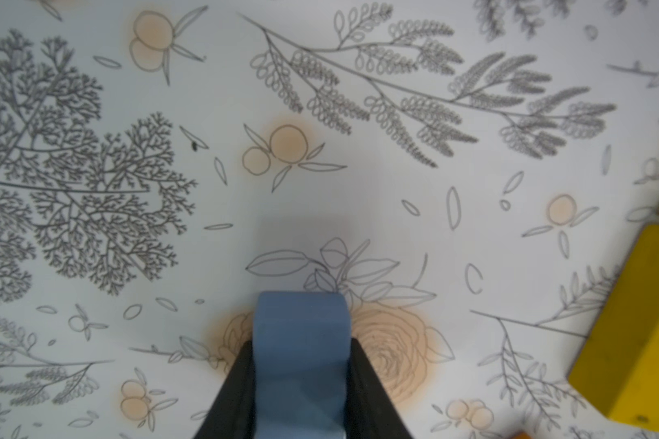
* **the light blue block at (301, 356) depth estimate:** 7.9 centimetres
